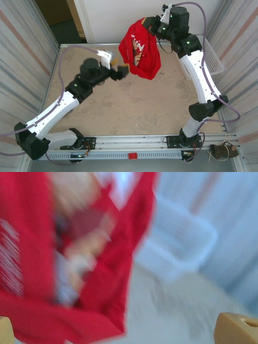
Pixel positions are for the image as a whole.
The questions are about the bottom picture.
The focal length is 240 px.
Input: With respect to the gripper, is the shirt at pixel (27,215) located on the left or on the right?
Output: Left.
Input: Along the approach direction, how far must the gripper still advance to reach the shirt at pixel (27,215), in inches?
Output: 4.2 inches.
